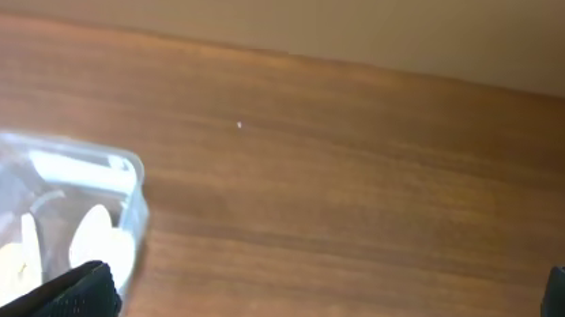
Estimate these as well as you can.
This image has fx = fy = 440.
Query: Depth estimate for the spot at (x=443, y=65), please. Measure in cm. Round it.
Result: Close to 54 cm.
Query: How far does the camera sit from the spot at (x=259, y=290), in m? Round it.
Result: About 0.44 m from the camera.
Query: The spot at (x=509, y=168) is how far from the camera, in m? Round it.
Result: That's 0.52 m.
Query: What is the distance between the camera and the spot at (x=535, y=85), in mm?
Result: The camera is 557 mm from the spot at (x=535, y=85).
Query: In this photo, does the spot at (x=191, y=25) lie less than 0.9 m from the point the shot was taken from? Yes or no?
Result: yes
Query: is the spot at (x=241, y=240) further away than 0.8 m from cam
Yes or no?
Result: no
